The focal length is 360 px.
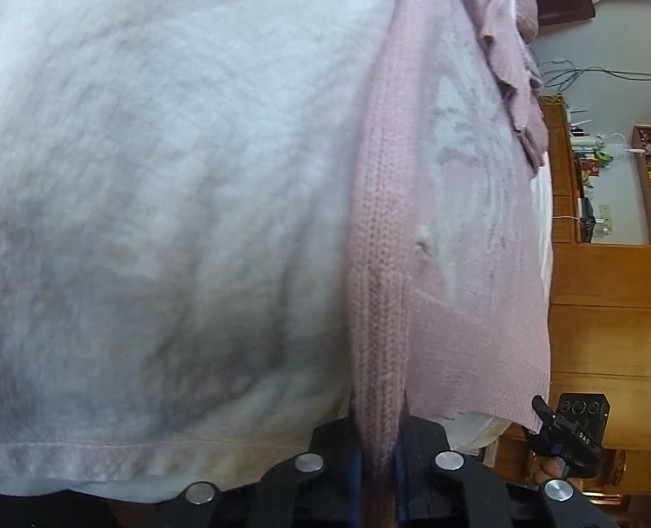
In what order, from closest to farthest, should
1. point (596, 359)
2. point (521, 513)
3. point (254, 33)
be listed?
point (521, 513), point (254, 33), point (596, 359)

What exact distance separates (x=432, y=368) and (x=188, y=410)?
131mm

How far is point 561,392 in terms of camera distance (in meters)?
1.44

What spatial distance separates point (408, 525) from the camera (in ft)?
0.19

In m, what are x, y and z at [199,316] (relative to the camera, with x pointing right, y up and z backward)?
(-0.033, -0.013, -0.087)

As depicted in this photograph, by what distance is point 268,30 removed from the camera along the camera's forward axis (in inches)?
3.09

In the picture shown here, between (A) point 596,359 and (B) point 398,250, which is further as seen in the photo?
(A) point 596,359

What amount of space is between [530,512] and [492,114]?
0.30 metres

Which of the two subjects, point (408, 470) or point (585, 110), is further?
point (585, 110)

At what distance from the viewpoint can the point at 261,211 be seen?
0.09 metres

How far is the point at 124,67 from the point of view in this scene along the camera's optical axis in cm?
5.5

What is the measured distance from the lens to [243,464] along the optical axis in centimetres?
10.8

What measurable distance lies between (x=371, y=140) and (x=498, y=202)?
0.635 feet

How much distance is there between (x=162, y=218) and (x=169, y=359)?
0.118 feet

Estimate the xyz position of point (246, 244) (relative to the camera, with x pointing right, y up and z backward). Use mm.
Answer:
(-21, 5, -91)

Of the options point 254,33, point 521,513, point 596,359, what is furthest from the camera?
point 596,359

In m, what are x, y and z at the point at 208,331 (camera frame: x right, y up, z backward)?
(-0.032, -0.017, -0.090)

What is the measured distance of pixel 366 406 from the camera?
0.09m

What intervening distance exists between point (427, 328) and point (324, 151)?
0.10 metres

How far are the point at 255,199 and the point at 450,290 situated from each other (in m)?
0.13

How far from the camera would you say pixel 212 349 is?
0.305ft

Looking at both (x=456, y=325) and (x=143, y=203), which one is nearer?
(x=143, y=203)

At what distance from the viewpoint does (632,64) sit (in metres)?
1.40
